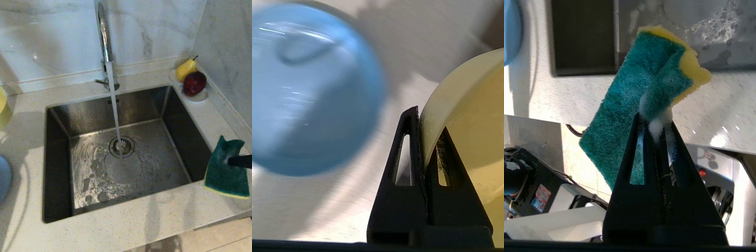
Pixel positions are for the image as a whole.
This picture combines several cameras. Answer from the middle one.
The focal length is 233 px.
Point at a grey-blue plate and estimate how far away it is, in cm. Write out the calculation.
Pixel: (295, 87)
Edge pixels: (253, 161), (337, 18)
Size in the image = sqrt((337 - 253)**2 + (161 - 18)**2) = 166 px
Actual size ~ 20.4 cm
Depth = focal length * actual size / size in the image = 233 * 20.4 / 166 = 28.6 cm
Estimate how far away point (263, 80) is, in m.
0.28
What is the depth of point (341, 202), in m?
0.34
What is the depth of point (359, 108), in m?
0.32
